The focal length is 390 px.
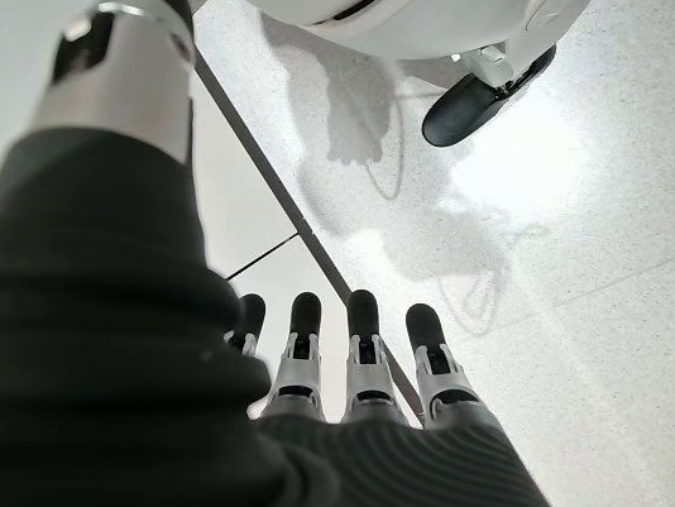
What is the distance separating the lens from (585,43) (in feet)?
1.61

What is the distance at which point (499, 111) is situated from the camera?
532 mm

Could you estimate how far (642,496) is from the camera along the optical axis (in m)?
0.64

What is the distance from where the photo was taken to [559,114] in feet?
1.70

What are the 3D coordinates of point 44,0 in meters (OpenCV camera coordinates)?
(-0.282, -0.244, 0.364)

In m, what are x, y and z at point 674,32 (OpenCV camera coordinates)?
(0.384, -0.255, 0.470)

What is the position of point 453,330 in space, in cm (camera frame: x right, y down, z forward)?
(17.7, 11.8, 63.6)

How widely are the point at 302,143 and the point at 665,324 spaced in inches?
21.78

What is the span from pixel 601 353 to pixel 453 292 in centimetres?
20.9

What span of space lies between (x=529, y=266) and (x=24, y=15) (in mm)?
641

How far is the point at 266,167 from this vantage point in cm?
61.3

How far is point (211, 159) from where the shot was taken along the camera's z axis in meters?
0.49

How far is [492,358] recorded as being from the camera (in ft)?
2.08

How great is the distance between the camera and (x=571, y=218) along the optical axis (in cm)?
55.2

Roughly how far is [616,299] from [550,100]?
0.28m

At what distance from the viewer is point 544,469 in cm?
66.7

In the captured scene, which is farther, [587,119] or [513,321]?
[513,321]

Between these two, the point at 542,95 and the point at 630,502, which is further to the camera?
the point at 630,502

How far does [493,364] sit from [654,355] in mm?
200

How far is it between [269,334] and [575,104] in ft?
1.53

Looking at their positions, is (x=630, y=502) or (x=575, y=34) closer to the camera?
(x=575, y=34)
